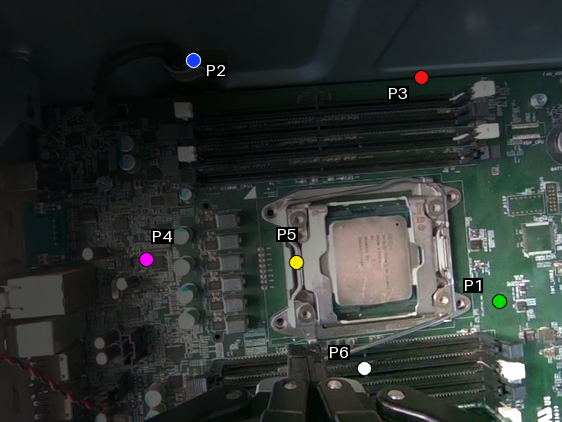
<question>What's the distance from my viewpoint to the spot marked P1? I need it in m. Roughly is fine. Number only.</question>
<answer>0.18</answer>
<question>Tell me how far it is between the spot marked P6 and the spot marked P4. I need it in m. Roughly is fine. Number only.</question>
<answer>0.12</answer>
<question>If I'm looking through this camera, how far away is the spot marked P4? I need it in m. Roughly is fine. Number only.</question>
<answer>0.17</answer>
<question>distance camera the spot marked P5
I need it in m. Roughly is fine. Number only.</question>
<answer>0.17</answer>
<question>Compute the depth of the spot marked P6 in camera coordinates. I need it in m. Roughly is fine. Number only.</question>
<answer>0.17</answer>
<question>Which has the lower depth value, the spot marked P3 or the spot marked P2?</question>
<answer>spot marked P2</answer>
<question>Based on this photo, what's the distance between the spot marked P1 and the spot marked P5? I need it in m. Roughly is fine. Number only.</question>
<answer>0.11</answer>
